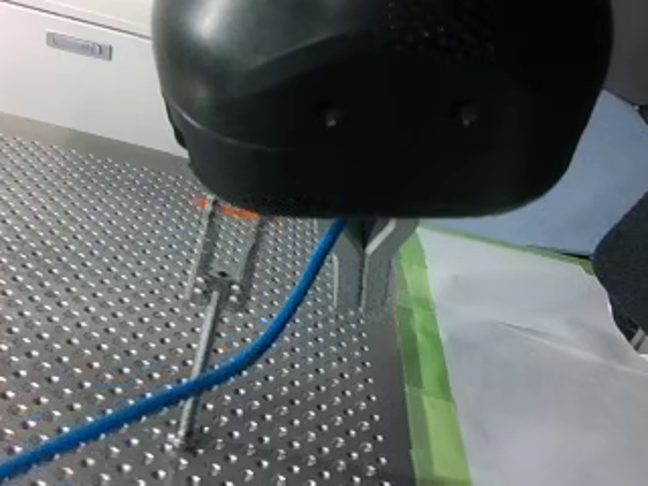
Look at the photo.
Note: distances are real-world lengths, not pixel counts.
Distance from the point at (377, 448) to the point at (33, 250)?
321 mm
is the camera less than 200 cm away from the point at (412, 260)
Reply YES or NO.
YES
